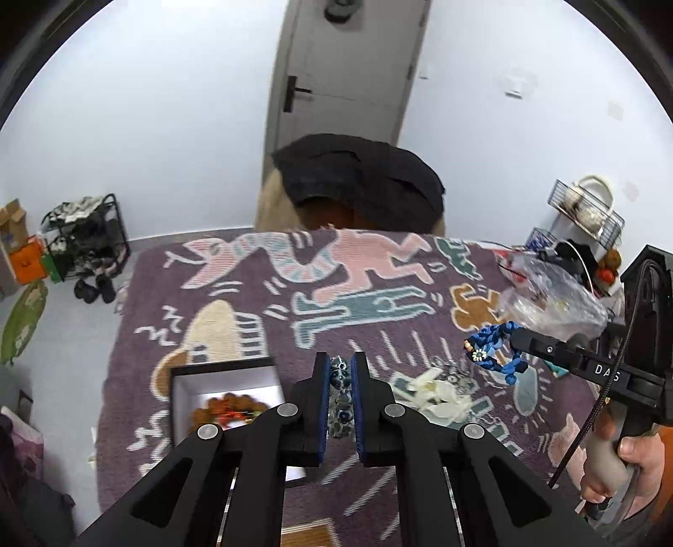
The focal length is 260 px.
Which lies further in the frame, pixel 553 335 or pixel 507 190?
pixel 507 190

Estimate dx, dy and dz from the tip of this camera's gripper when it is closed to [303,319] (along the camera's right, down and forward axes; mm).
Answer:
(-47, 1, 209)

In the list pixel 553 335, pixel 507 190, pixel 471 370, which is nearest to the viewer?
pixel 471 370

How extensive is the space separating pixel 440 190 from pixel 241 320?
0.653 metres

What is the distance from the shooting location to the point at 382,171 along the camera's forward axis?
2.041 feet

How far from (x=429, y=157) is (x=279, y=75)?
0.991 meters

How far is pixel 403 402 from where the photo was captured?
0.272 meters

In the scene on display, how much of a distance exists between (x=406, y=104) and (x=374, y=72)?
0.324 metres

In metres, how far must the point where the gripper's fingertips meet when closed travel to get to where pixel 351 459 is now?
0.155

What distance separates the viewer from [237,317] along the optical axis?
0.321 meters

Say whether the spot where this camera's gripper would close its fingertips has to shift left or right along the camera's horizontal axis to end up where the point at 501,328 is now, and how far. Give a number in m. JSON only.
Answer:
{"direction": "right", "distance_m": 0.146}

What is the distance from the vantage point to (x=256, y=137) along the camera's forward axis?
127.9 centimetres

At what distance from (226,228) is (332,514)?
5.806ft

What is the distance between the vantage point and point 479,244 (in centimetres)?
62.4

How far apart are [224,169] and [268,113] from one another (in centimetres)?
43.5

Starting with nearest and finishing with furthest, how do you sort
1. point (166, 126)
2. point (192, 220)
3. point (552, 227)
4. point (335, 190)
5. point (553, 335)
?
point (553, 335) → point (335, 190) → point (552, 227) → point (166, 126) → point (192, 220)

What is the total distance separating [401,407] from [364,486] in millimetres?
185

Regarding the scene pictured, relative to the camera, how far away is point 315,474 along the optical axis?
199 mm

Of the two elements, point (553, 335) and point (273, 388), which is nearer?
point (273, 388)

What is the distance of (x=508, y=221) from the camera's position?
90.0 centimetres

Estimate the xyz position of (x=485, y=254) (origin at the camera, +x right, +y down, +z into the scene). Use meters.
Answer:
(0.363, -0.094, 0.565)

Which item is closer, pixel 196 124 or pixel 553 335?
pixel 553 335

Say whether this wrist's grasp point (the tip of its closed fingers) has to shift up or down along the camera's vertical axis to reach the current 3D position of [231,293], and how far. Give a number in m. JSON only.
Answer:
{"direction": "up", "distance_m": 0.034}

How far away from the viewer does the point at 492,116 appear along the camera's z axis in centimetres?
82.0

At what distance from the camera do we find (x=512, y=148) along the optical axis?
78.4 centimetres

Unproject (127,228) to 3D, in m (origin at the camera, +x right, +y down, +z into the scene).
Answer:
(-1.443, -0.438, 1.296)

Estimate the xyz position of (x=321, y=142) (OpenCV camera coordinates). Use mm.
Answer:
(-46, -393, 595)
